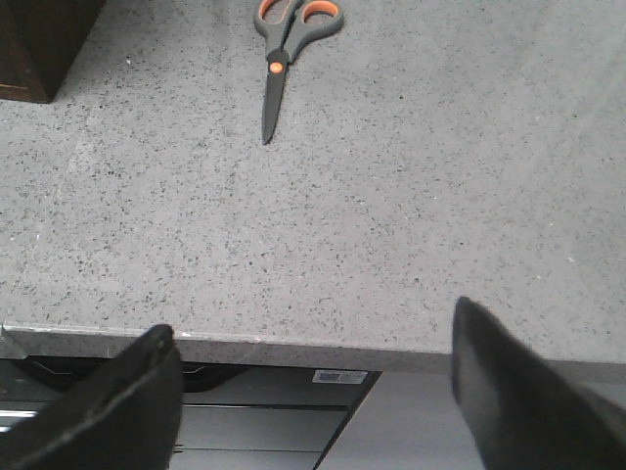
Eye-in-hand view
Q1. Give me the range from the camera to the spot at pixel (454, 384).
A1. About 11.6 cm.

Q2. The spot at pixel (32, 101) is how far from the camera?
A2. About 35.0 cm.

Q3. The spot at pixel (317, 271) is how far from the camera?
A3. About 29.7 cm.

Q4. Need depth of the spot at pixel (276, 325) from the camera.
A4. About 27.4 cm.

